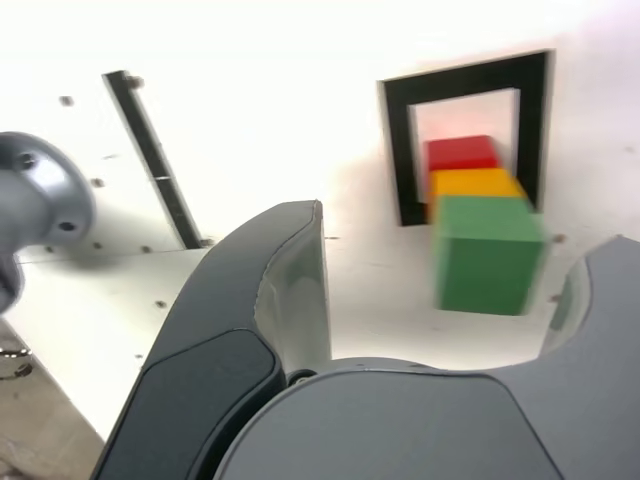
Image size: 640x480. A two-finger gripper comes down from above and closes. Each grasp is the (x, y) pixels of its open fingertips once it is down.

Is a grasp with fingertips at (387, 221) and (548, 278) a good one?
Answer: Yes

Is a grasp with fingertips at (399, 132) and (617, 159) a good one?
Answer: No

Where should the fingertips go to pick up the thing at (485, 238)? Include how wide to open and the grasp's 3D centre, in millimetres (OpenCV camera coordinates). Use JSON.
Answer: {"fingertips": [[391, 235], [563, 242]], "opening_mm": 75, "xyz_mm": [72, -1, 178]}

